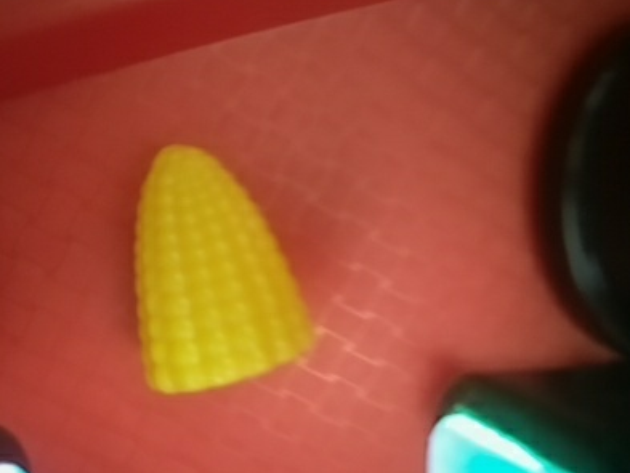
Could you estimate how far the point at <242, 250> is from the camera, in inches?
3.4 inches.
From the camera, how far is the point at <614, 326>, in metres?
0.123 metres.
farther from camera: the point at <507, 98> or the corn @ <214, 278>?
The point at <507, 98>.
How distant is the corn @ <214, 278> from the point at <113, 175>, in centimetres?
3.6 centimetres.
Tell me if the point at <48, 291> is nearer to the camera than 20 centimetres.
Yes.
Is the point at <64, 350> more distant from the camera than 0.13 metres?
No.
